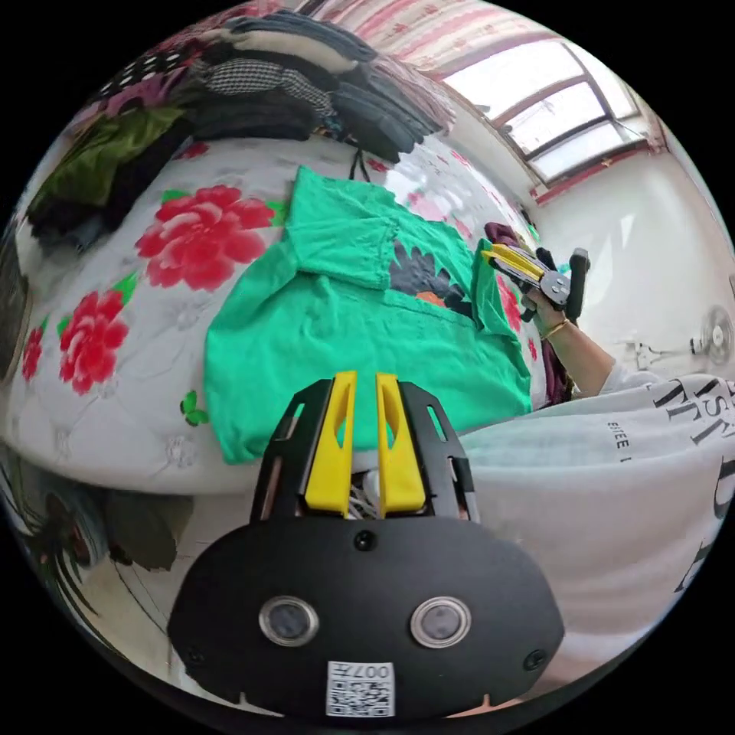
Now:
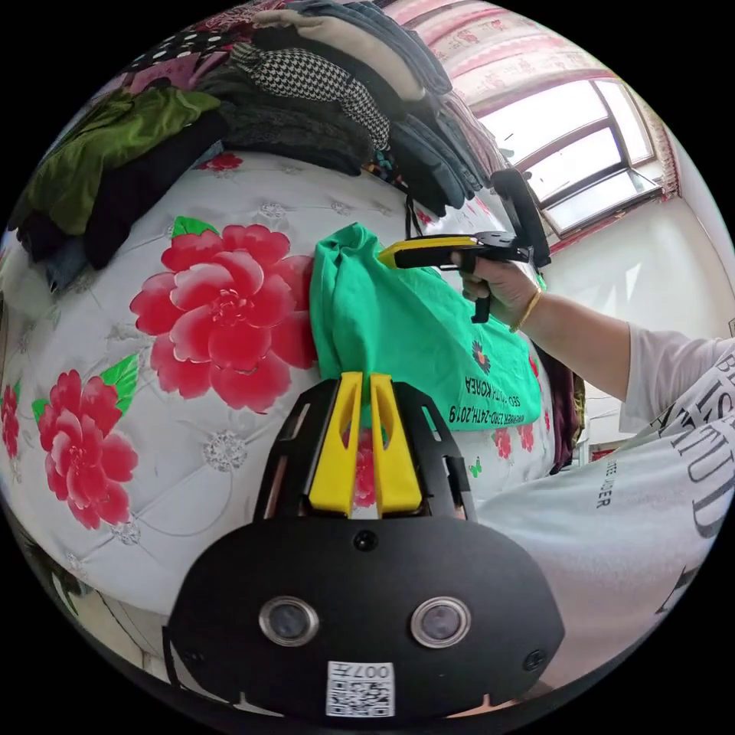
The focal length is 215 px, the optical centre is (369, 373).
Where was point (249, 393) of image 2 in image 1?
[210, 279]
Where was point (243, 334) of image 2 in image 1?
[209, 247]
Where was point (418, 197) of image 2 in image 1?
[369, 149]
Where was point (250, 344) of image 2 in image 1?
[213, 251]
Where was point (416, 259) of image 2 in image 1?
moved
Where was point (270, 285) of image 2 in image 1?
[229, 218]
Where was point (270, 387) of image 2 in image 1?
[224, 274]
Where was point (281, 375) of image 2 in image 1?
[232, 267]
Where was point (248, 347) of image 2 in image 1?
[212, 253]
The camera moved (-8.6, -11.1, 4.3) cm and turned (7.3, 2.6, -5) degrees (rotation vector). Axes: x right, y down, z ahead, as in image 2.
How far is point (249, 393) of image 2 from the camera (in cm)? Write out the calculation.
In image 1: (210, 279)
Lens distortion: too large to triangulate
Estimated depth ≈ 14.8 cm
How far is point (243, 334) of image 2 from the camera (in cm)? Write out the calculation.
In image 1: (209, 247)
Lens distortion: too large to triangulate
Estimated depth ≈ 15.4 cm
